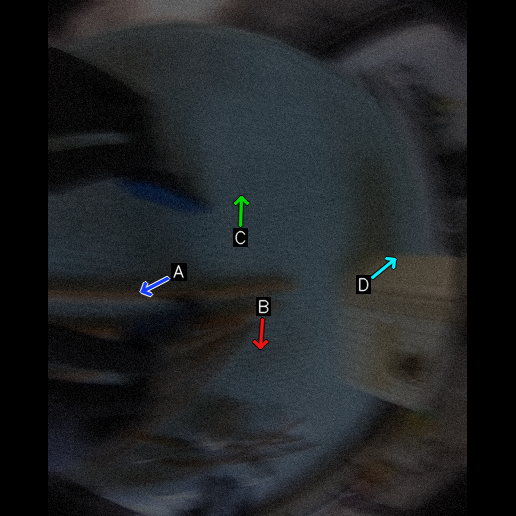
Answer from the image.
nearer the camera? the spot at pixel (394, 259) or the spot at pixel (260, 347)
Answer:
the spot at pixel (260, 347)
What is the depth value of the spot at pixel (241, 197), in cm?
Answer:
14.0 centimetres
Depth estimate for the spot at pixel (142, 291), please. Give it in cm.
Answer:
10.7 centimetres
